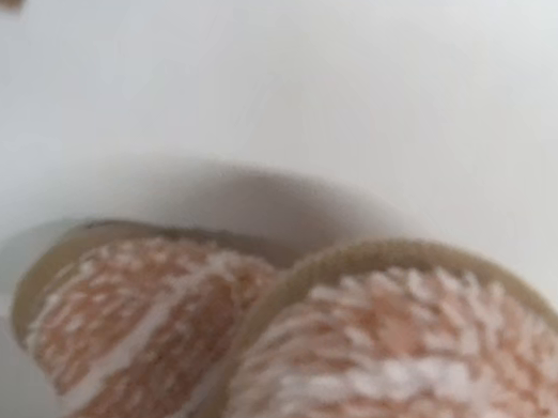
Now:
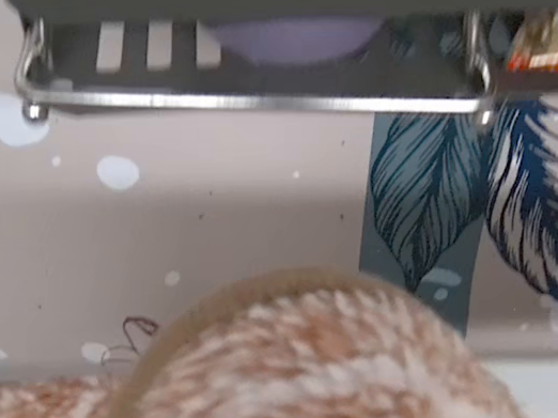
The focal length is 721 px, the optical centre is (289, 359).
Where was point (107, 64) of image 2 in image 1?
out of view
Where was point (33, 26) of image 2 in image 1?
out of view
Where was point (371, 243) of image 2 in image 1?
hidden
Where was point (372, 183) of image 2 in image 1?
out of view
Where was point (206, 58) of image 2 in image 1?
out of view
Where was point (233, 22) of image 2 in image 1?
out of view
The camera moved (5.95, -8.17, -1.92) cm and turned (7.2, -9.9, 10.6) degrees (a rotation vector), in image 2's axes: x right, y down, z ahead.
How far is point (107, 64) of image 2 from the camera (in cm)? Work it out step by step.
Match in image 1: out of view, so can't triangulate
Depth ~ 18.6 cm
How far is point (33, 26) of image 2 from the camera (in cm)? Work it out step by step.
Match in image 1: out of view, so can't triangulate
Depth ~ 18.9 cm
